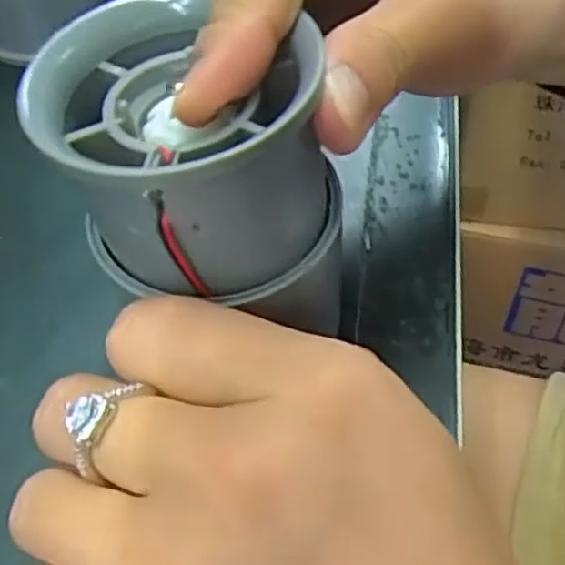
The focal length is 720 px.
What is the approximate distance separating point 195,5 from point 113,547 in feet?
0.344

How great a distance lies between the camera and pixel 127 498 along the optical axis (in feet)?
0.390

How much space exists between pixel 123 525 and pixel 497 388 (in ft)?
1.132

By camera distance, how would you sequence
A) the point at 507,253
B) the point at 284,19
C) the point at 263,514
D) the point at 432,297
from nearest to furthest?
the point at 263,514
the point at 284,19
the point at 432,297
the point at 507,253

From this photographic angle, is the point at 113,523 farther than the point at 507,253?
No

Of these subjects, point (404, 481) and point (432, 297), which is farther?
point (432, 297)

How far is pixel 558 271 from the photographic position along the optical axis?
2.190ft

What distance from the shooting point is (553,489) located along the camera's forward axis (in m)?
0.337

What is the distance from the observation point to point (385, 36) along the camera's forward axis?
0.465 feet

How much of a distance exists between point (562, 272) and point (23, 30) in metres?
0.532

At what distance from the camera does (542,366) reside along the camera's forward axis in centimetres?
77.0

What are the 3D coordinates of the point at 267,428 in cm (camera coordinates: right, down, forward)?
(-0.2, 2.4, 11.8)

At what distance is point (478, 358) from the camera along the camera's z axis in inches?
31.08

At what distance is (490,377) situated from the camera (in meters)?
0.428

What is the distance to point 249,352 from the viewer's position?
0.127 metres

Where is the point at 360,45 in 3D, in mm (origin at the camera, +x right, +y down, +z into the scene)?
(15, -46, 140)

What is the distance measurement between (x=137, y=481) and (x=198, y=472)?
1.2 cm

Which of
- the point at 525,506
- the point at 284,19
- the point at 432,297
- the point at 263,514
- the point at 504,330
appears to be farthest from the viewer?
the point at 504,330

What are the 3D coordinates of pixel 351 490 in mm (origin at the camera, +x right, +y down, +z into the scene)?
(11, 33, 115)

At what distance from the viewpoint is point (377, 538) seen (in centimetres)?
11.4

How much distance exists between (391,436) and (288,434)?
0.018 m

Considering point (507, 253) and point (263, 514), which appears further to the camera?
point (507, 253)

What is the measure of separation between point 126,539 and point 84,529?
11mm
